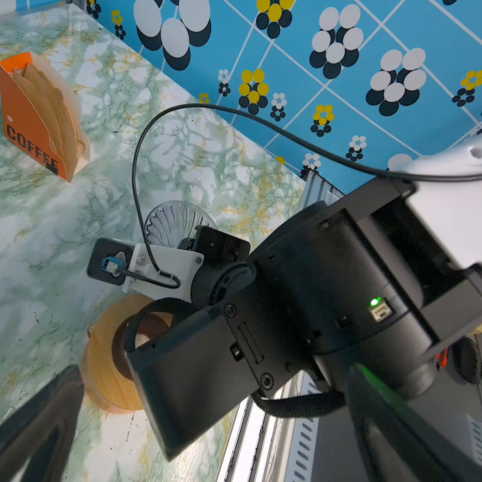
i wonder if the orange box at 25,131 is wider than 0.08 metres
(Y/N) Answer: Y.
